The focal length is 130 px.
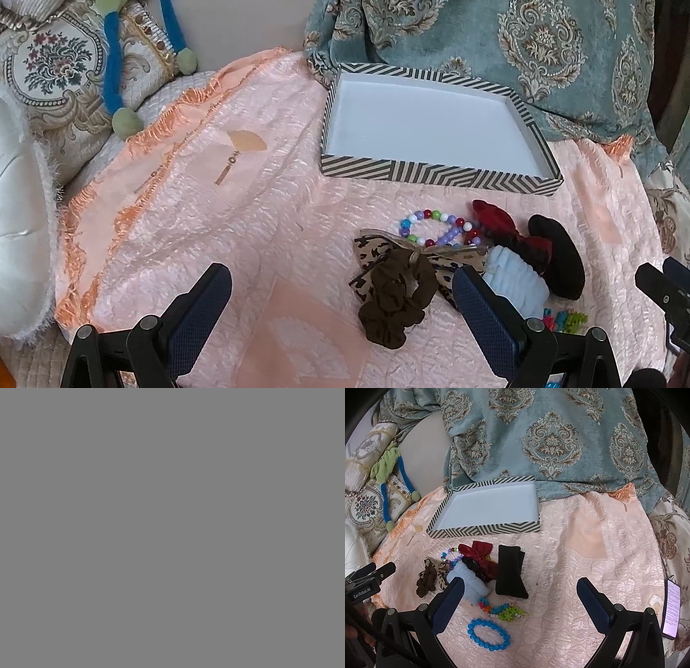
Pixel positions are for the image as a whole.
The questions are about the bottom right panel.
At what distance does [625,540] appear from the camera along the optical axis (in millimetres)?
248

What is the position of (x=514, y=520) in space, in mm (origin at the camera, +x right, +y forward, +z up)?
(-12, 346, 55)

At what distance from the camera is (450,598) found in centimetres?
7.8

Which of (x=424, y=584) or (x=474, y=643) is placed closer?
(x=474, y=643)

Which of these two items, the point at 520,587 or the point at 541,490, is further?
the point at 541,490

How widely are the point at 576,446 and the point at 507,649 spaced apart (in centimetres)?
56.1

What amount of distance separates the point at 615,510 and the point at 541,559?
267 mm

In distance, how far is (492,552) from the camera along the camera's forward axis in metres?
0.290

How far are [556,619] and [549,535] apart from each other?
0.608ft

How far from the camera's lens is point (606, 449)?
30.0cm

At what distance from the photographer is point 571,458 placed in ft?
1.193

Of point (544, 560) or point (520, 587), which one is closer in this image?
point (520, 587)

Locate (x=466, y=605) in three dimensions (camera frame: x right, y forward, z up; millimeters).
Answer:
(-94, 209, -117)

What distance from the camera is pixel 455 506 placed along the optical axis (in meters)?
0.436

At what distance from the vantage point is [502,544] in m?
0.301

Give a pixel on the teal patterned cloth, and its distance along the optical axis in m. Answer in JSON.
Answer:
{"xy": [550, 435], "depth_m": 0.342}

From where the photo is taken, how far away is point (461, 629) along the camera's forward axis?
178 mm

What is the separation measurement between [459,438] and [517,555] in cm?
49.9
